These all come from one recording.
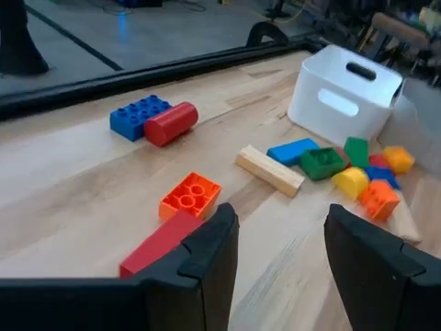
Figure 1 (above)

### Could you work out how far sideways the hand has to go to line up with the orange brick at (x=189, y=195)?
Best guess: 6.4 cm left.

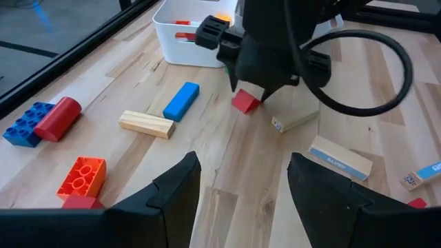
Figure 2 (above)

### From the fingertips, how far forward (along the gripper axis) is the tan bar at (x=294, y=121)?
Around 21.1 cm to go.

